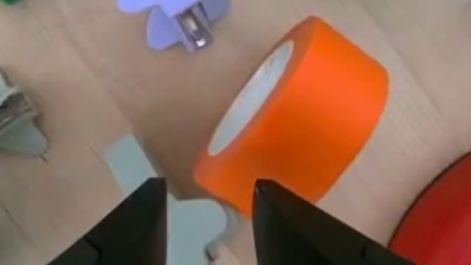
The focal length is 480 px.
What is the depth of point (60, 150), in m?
0.18
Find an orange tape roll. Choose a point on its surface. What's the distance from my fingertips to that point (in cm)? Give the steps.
Where the fingertips would meet: pixel (216, 202), depth ≈ 10.9 cm
Orange tape roll: pixel (300, 119), depth ≈ 11.8 cm
Ahead = object depth − fingertip depth = 11.8 − 10.9 = 0.9 cm
Right of the fingertips ≈ 2.2 cm
Down from the fingertips ≈ -1.9 cm
Total distance = √(ahead² + right² + down²) = √(0.9² + 2.2² + (-1.9)²) = 3.0 cm
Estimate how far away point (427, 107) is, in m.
0.18
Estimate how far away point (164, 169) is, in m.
0.18
